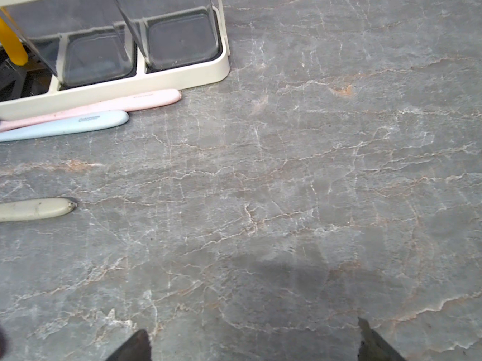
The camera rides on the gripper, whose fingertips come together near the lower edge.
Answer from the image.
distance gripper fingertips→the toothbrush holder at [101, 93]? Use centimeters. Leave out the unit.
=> 23
